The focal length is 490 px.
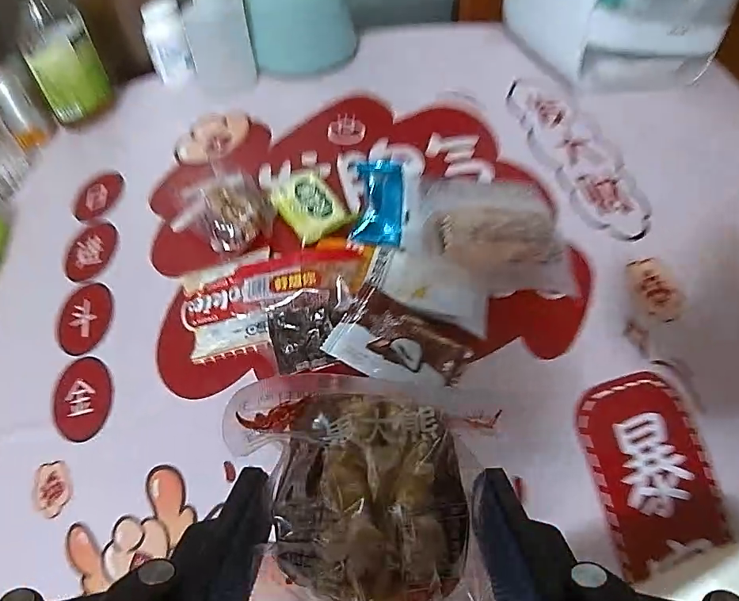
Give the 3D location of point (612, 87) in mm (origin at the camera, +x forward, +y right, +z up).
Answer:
(461, 269, 246)

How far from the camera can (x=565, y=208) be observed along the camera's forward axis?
37.4 cm

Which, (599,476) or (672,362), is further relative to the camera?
(672,362)

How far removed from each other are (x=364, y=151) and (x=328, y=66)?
0.14 meters

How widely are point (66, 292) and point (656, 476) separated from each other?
17.97 inches

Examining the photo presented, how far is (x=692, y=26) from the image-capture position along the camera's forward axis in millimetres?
385

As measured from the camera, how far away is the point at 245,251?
348 millimetres

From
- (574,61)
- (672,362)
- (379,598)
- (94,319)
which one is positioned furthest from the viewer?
(574,61)

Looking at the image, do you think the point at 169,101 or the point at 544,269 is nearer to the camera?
the point at 544,269

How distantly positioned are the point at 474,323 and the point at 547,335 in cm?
5.6

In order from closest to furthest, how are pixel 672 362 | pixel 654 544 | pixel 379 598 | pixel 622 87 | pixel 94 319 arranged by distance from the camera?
1. pixel 379 598
2. pixel 654 544
3. pixel 672 362
4. pixel 94 319
5. pixel 622 87

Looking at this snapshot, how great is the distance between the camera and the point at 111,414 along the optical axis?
0.29 metres

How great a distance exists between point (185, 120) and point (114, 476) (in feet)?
1.13

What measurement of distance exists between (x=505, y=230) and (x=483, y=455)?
0.461 ft

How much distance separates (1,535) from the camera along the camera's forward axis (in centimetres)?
24.0

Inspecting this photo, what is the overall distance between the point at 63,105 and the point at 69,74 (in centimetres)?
3.9

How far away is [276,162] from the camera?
403mm

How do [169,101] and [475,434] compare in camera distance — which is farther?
[169,101]

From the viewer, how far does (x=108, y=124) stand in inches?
17.87

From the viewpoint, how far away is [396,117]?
433 millimetres

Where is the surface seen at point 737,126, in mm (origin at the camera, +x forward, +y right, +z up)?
(461, 463, 238)

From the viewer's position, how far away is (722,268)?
34.7 cm

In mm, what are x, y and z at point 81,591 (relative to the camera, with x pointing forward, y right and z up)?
(226, -184, -177)
